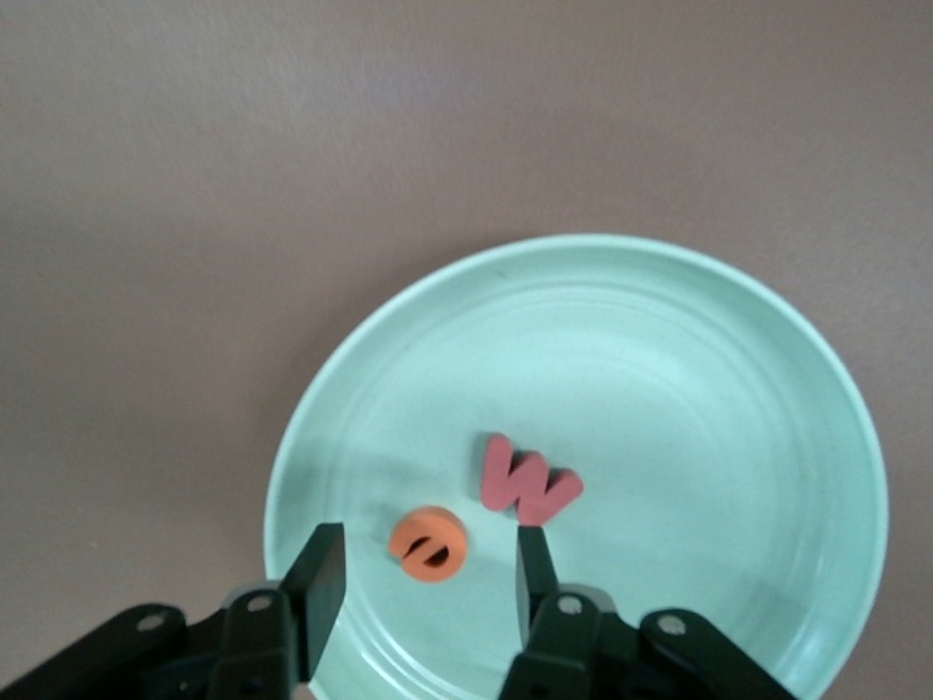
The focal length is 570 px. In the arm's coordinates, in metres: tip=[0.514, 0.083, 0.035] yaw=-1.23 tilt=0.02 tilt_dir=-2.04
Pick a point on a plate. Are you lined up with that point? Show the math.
Plate: pixel (700, 365)
Spot straight below the gripper: (436, 514)
Gap right in the picture ≈ 0.089 m
Gap up in the picture ≈ 0.050 m
Picture right, in the arm's axes = (cos(yaw), sin(yaw)) = (cos(-1.23), sin(-1.23)) = (0.334, -0.942)
Picture up, in the arm's axes = (-sin(yaw), cos(yaw)) = (0.942, 0.334)
Move = gap right × picture right + gap up × picture up = 0.089 × (0.334, -0.942) + 0.050 × (0.942, 0.334) = (0.077, -0.067) m
New position = tip + move = (0.514, 0.083) + (0.077, -0.067) = (0.591, 0.016) m
Length of the move = √(0.077² + (-0.067)²) = 0.102 m
Lined up (within 0.02 m)? 0.102 ≥ 0.02, so no
